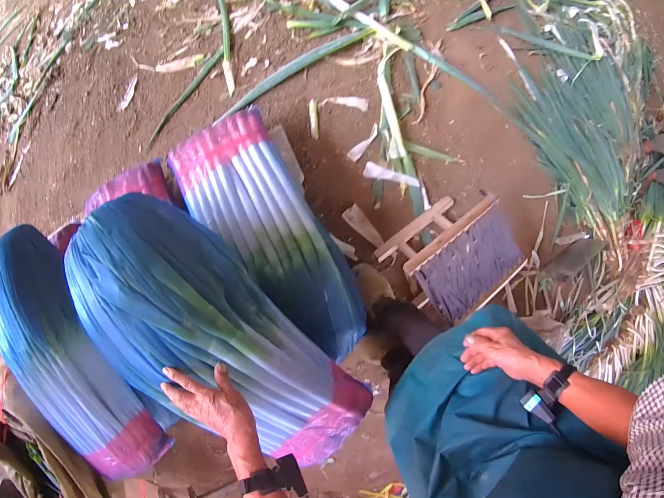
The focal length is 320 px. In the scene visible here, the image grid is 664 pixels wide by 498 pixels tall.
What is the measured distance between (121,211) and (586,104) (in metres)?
1.56

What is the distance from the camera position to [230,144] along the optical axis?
71.7cm

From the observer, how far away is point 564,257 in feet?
3.57

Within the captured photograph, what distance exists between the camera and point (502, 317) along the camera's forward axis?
60.8 cm

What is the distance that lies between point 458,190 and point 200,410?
3.159 feet

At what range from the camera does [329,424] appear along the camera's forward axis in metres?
0.60

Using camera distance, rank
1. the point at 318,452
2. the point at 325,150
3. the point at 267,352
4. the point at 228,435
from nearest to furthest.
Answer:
the point at 228,435 < the point at 267,352 < the point at 318,452 < the point at 325,150

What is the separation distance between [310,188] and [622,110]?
139.0cm

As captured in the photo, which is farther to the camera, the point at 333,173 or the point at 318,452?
the point at 333,173

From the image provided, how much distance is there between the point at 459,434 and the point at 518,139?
1060 mm

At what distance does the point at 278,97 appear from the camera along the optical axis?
2.883ft

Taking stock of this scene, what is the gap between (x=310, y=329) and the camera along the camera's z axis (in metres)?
0.74

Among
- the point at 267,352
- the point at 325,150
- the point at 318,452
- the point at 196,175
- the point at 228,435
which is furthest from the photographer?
the point at 325,150

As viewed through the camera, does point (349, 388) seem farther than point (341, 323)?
No

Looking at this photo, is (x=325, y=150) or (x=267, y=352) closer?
(x=267, y=352)

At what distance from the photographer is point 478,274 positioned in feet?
2.61

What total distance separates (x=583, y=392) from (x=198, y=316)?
1.908 ft

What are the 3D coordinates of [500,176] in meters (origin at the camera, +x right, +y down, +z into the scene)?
(0.609, -0.267, 1.046)

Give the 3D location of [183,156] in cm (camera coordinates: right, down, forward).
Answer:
(-36.6, -21.4, 70.4)

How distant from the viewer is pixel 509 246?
79.8 centimetres

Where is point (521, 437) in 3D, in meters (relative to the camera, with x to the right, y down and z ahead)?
(0.292, 0.316, 0.392)

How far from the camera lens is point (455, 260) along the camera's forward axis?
2.541 feet

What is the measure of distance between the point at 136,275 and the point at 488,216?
801 millimetres
